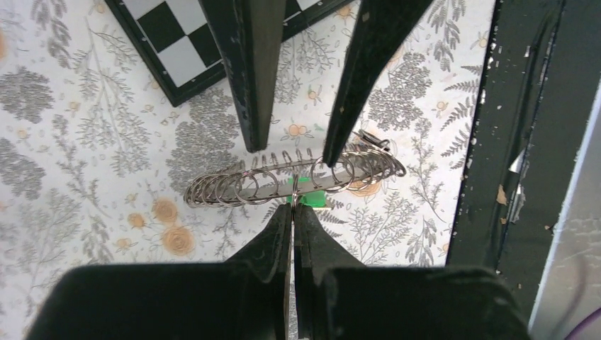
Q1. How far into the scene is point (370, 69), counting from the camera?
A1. 7.8 cm

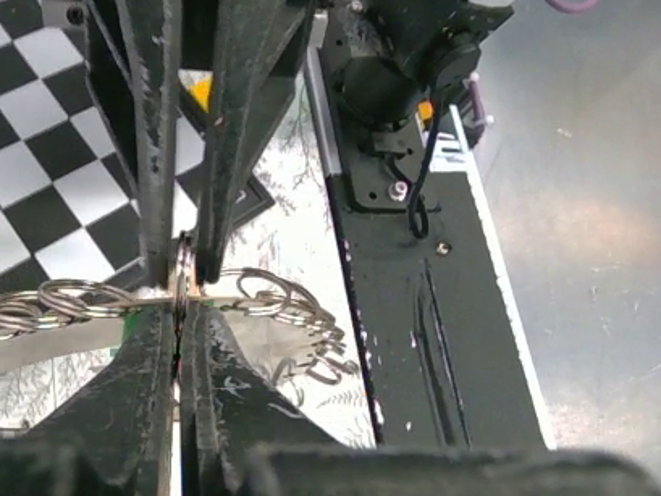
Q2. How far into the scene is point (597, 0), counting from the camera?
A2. 75.1 cm

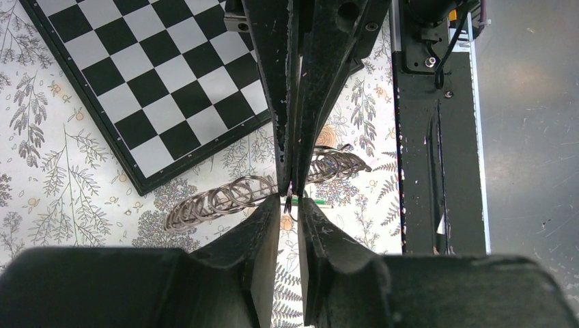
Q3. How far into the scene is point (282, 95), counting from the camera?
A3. 11.3 cm

